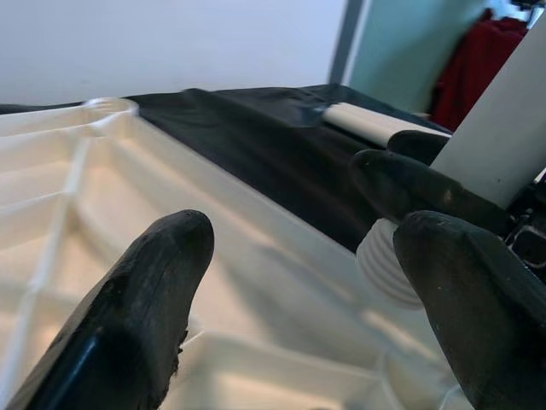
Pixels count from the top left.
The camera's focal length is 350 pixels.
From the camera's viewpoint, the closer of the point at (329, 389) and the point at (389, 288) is the point at (389, 288).
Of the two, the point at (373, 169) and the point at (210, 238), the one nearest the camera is the point at (210, 238).
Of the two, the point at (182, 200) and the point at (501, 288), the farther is the point at (182, 200).
